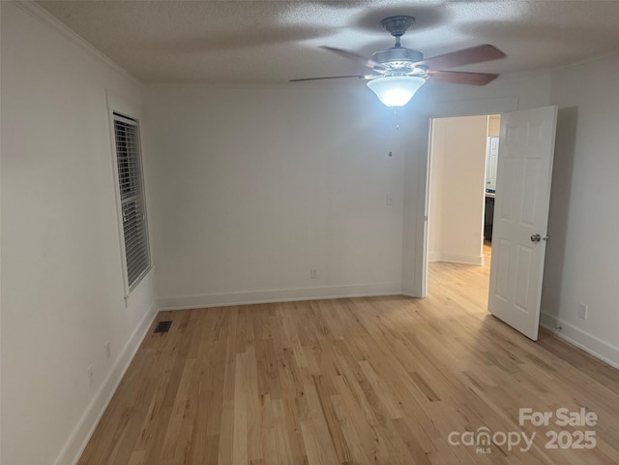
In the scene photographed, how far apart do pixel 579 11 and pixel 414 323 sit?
9.01 feet

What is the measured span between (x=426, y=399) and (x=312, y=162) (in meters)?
2.58

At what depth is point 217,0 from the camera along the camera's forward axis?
1.88 meters

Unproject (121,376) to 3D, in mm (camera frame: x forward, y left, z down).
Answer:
(3025, 1387, 1059)

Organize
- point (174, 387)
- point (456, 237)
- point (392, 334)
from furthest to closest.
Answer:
1. point (456, 237)
2. point (392, 334)
3. point (174, 387)

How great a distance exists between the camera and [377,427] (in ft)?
8.05

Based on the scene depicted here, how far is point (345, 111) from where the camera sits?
4320mm

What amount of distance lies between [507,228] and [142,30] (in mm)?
3354

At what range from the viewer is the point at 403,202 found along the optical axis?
456 centimetres

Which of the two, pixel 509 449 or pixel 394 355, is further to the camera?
pixel 394 355

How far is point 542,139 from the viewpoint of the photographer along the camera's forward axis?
334 cm

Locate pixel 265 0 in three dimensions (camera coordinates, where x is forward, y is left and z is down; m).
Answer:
(1.87, 0.20, -1.06)

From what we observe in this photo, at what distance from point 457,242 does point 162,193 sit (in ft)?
14.0

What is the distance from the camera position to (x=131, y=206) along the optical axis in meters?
3.64

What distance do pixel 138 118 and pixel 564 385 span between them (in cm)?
412

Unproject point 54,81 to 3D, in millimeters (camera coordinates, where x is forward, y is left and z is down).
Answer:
(2166, 1345, -794)

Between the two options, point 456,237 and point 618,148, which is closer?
point 618,148

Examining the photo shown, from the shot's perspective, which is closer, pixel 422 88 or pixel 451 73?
pixel 451 73

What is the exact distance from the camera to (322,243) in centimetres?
454

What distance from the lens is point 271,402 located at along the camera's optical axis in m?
2.72

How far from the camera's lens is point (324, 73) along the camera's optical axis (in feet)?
11.5

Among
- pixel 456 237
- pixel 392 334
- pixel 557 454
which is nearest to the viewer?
pixel 557 454

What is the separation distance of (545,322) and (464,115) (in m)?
2.10
